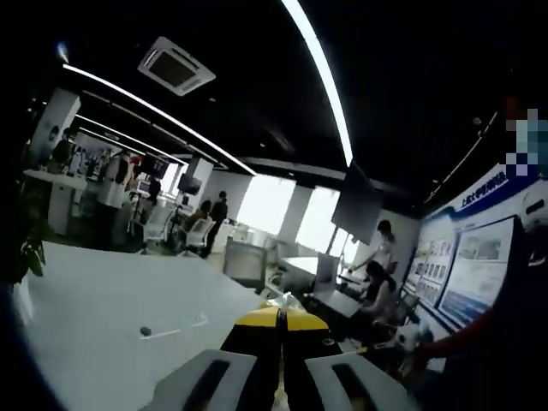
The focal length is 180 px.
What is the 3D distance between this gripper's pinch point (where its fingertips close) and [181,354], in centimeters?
46.1

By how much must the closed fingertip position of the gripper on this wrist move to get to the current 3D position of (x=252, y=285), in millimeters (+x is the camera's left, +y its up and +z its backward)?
(274, -487, -1400)

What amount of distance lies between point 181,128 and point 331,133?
12.579 ft

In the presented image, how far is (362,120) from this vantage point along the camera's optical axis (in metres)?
2.069

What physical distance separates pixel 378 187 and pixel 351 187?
310.1cm

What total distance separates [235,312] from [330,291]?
663 mm

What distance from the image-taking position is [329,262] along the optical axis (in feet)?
3.584

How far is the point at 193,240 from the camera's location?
2.739 metres

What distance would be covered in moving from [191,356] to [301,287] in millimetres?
2028

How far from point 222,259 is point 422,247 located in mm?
4240

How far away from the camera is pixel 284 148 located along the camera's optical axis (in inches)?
151.09

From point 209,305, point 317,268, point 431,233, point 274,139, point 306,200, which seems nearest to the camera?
point 209,305

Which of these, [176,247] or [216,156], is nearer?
[176,247]

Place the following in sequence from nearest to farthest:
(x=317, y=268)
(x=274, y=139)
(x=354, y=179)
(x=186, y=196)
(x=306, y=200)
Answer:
(x=354, y=179), (x=317, y=268), (x=186, y=196), (x=274, y=139), (x=306, y=200)

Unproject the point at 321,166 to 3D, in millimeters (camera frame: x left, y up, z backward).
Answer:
(-896, 1368, -4053)

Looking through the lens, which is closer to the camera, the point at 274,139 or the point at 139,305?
the point at 139,305

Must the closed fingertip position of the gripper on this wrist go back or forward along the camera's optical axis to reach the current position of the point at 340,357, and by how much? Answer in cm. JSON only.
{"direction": "back", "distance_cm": 7.1}

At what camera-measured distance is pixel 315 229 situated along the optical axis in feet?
15.532

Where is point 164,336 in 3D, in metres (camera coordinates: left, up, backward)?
(0.349, -0.327, -0.371)

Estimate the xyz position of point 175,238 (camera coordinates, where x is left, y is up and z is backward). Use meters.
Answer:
(1.941, -0.248, -2.855)

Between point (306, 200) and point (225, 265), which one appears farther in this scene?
point (306, 200)

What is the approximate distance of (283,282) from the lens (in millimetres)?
2354

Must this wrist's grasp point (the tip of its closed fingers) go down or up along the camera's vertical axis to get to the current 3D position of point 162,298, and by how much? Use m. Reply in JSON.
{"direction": "down", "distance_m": 0.235}

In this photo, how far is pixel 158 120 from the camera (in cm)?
325.6

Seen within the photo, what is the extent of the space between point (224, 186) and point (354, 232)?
5878 mm

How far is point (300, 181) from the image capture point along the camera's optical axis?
204.92 inches

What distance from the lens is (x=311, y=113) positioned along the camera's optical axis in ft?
7.861
